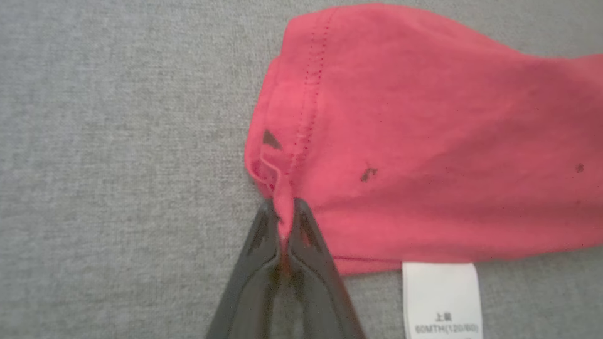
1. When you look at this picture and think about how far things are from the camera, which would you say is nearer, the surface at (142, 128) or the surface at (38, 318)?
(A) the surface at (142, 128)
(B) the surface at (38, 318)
B
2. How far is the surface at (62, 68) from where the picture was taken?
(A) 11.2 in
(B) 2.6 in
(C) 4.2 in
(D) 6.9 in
C
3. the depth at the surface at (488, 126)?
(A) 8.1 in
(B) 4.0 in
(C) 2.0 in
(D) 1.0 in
B
